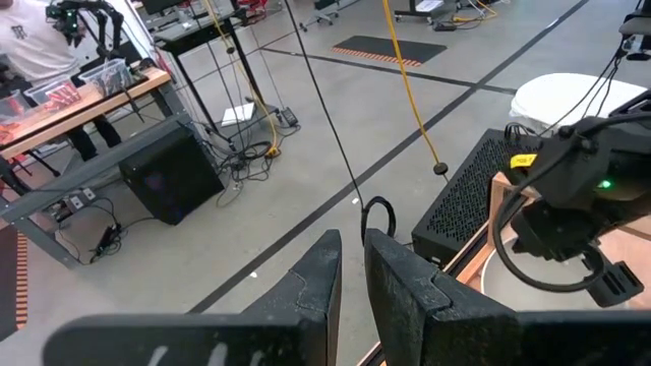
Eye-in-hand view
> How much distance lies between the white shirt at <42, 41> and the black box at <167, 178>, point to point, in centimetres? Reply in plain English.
The actual distance between the white shirt at <42, 41> and the black box at <167, 178> is close to 118 cm.
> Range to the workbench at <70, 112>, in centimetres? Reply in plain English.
In camera coordinates, the workbench at <70, 112> has a depth of 188 cm.
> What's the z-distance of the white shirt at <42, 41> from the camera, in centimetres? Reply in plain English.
The depth at the white shirt at <42, 41> is 206 cm.
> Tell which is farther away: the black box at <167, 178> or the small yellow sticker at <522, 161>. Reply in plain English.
Depth comparison of the black box at <167, 178> and the small yellow sticker at <522, 161>: the farther is the black box.
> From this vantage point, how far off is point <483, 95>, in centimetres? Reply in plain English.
The depth at point <483, 95> is 245 cm.
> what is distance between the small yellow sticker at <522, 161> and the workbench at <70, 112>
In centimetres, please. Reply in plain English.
From the small yellow sticker at <522, 161> to the workbench at <70, 112> it is 231 cm.
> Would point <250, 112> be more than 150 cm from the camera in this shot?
yes
